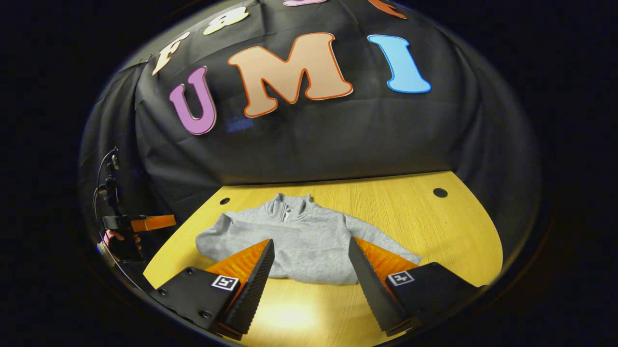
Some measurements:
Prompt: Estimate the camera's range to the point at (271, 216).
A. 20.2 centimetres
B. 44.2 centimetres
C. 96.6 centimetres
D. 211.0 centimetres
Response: B. 44.2 centimetres

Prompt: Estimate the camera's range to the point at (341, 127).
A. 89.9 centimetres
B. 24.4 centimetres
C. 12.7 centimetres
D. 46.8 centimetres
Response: D. 46.8 centimetres

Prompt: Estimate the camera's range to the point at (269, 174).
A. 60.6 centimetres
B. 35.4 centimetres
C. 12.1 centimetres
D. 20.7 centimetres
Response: A. 60.6 centimetres

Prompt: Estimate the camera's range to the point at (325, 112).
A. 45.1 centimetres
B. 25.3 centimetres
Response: A. 45.1 centimetres

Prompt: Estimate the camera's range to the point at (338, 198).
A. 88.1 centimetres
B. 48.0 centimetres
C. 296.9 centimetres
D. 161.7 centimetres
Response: B. 48.0 centimetres

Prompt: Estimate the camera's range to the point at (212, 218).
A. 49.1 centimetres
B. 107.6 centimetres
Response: A. 49.1 centimetres

